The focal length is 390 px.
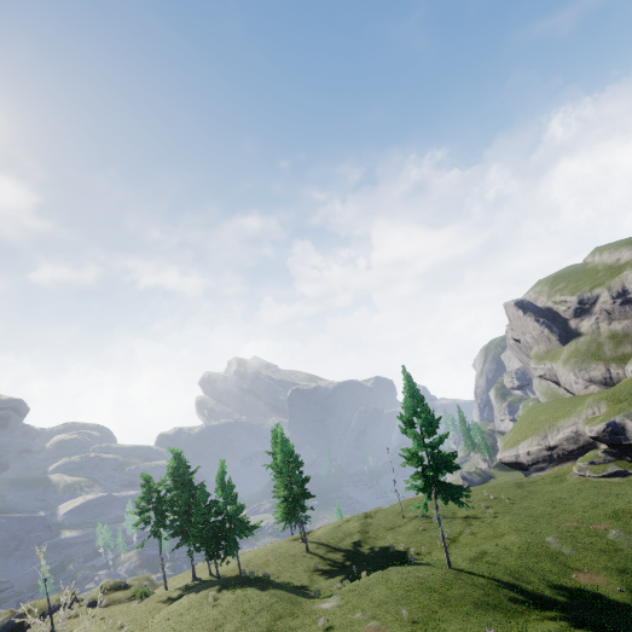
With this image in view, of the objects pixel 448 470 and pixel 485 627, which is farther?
pixel 448 470

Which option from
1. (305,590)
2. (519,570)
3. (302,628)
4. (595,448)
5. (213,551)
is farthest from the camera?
(595,448)

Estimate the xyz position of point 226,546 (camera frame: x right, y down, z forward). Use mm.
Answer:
(-8567, 22205, 36101)

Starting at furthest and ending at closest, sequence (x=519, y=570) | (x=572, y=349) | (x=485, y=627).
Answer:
(x=572, y=349) → (x=519, y=570) → (x=485, y=627)

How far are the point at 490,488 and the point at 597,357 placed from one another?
32.0m

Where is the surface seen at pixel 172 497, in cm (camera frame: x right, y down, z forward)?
(-1548, 1964, 4074)

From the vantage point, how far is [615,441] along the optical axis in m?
44.2

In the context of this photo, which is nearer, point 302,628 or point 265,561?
point 302,628

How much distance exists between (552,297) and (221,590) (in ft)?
245

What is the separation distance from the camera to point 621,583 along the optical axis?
2517 centimetres

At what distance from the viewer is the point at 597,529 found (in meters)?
31.6

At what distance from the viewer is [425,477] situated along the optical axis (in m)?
29.3

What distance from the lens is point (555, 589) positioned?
25133 millimetres

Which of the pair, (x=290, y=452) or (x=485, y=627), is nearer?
(x=485, y=627)

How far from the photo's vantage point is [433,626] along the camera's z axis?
21293 mm

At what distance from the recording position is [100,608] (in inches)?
1474

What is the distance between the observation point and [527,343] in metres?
80.1

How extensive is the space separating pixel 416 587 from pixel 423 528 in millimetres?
15540

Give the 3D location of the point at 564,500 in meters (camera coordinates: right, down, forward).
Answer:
(24.70, 18.52, 37.96)

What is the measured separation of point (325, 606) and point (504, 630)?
11.3m

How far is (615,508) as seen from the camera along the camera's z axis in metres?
34.1

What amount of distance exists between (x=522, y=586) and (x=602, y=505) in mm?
14920

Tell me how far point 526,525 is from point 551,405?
103 ft
